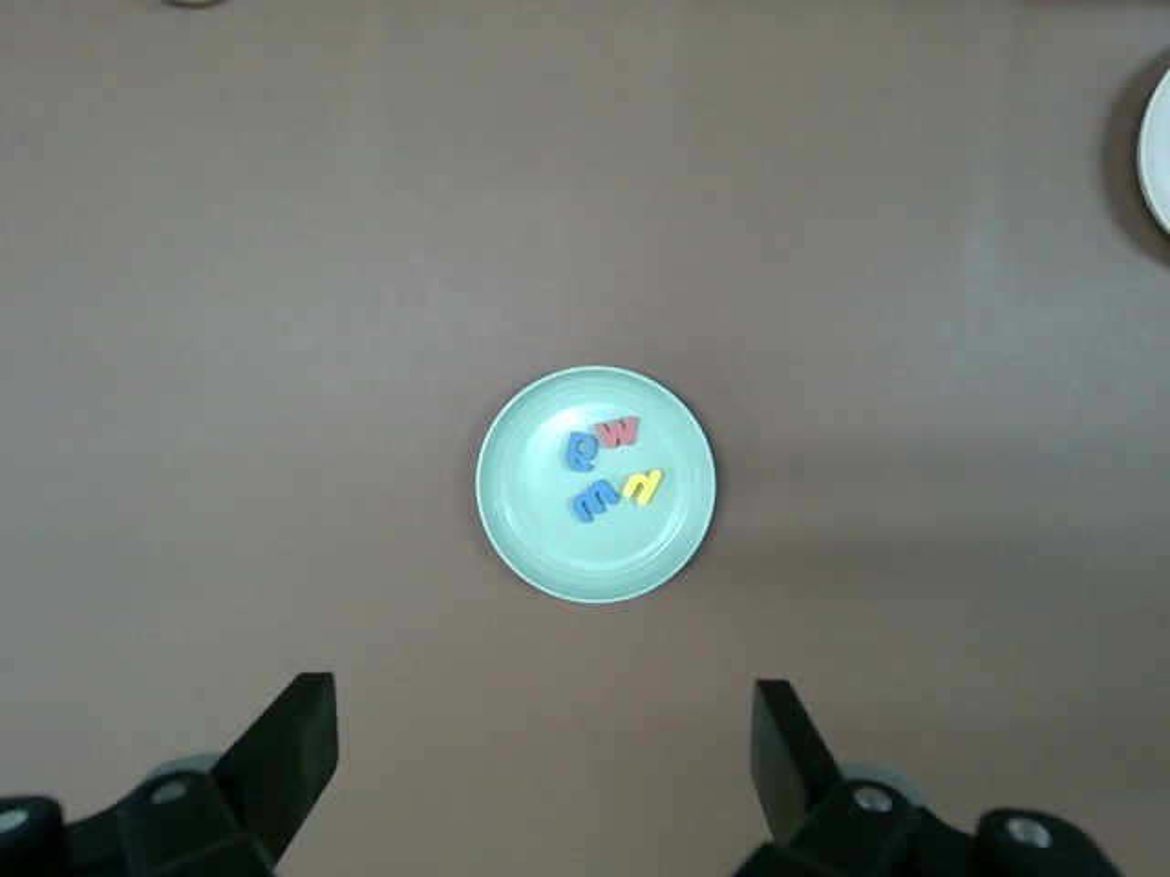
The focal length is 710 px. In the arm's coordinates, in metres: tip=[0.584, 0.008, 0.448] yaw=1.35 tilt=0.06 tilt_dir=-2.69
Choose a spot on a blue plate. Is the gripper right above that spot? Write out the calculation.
Blue plate: at (595, 475)
Spot straight below the gripper: (598, 495)
Error right in the picture ≈ -0.003 m
Error up in the picture ≈ 0.017 m
Picture right, in the arm's axes = (cos(yaw), sin(yaw)) = (cos(1.35), sin(1.35)) = (0.219, 0.976)
Picture up, in the arm's axes = (-sin(yaw), cos(yaw)) = (-0.976, 0.219)
Move = error right · picture right + error up · picture up = -0.003 · (0.219, 0.976) + 0.017 · (-0.976, 0.219) = (-0.017, 0.001) m
Target = tip + move = (0.584, 0.008) + (-0.017, 0.001) = (0.567, 0.009) m
Length of the move = √((-0.017)² + 0.001²) = 0.017 m
Lined up (within 0.02 m)? 0.017 < 0.02, so yes
